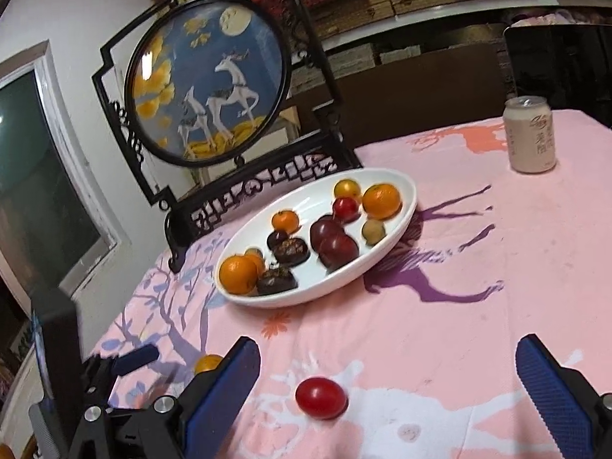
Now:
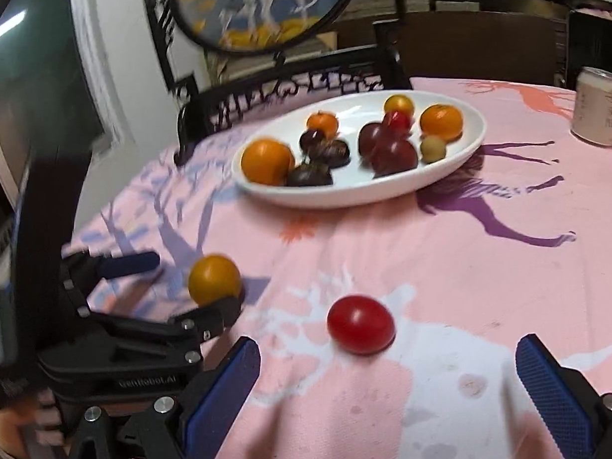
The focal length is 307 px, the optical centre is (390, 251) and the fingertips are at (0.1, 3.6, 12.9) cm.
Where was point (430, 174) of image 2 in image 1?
[372, 257]
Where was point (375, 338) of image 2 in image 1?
[330, 407]
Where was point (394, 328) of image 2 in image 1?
[346, 398]
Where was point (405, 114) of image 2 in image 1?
[351, 198]
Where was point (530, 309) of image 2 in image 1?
[458, 363]
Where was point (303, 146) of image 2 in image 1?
[270, 247]
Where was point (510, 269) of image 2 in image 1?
[441, 331]
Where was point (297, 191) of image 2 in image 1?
[265, 298]
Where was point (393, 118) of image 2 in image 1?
[339, 207]
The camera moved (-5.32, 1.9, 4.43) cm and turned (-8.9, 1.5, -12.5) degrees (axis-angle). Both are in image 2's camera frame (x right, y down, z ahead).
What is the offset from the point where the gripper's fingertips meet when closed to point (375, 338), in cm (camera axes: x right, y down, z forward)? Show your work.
In image 1: (330, 407)
Lens distortion: too large to triangulate
Depth ~ 14.1 cm
Right of the camera = (x - centre x) * depth / focal length = (375 - 390) * 14.1 / 307 = -0.7 cm
Down from the camera = (y - centre y) * depth / focal length = (338 - 251) * 14.1 / 307 = 4.0 cm
Offset = (right, down, depth) - fingertips = (-0.7, 4.0, 14.1) - (0.1, 3.6, 12.9) = (-0.8, 0.4, 1.2) cm
Between the fingers? maybe
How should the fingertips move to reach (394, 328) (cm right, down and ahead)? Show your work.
In image 1: (346, 398)
Lens distortion: too large to triangulate
Depth ~ 15.2 cm
Right of the camera = (x - centre x) * depth / focal length = (394 - 390) * 15.2 / 307 = 0.2 cm
Down from the camera = (y - centre y) * depth / focal length = (328 - 251) * 15.2 / 307 = 3.8 cm
Offset = (right, down, depth) - fingertips = (0.2, 3.8, 15.2) - (0.1, 3.6, 12.9) = (0.1, 0.2, 2.3) cm
Between the fingers? no
